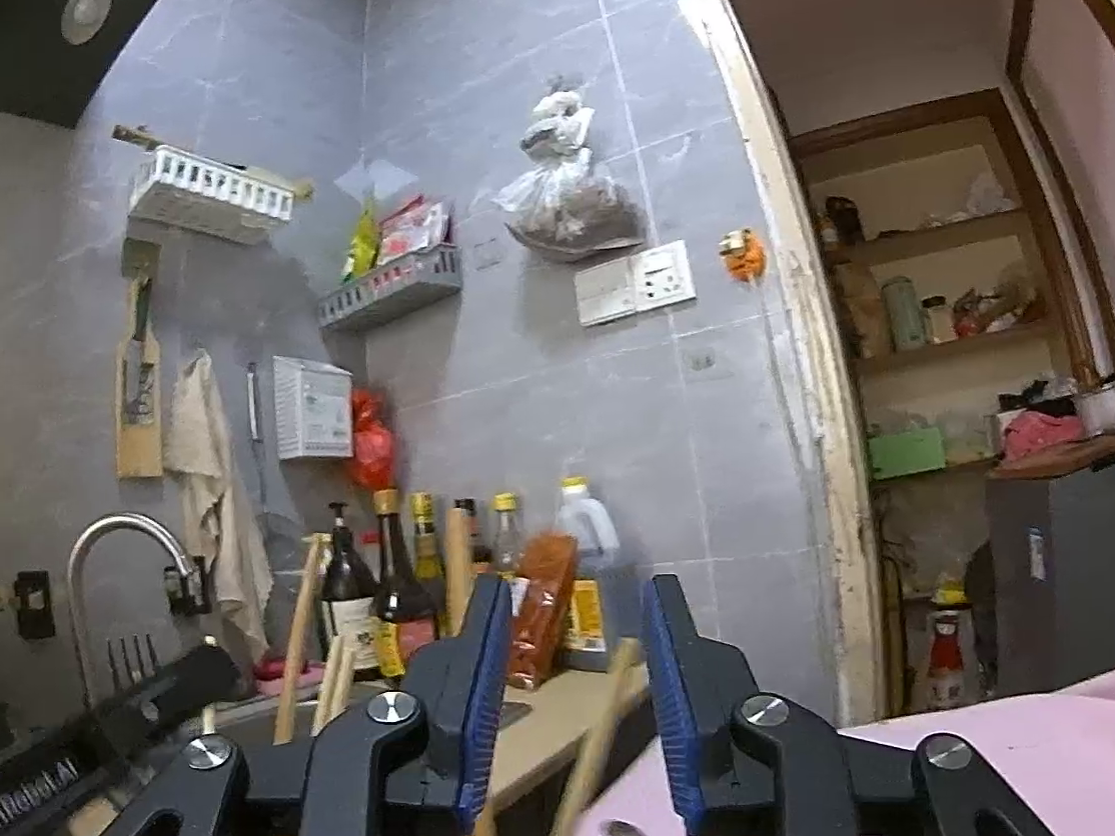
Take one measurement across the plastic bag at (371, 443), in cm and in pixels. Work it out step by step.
Physical span ~ 16.7 cm
Edges: (370, 491), (374, 393)
Apparent span = sqrt((374 - 370)**2 + (491 - 393)**2) = 98 px
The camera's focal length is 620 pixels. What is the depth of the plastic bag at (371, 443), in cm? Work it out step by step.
Distance = focal length * physical span / apparent span = 620 * 16.7 / 98 = 105.7 cm
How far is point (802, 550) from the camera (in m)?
0.718
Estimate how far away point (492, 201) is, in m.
0.976
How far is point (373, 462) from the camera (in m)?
0.975
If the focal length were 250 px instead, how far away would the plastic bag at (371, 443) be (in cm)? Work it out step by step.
Distance = focal length * physical span / apparent span = 250 * 16.7 / 98 = 42.6 cm
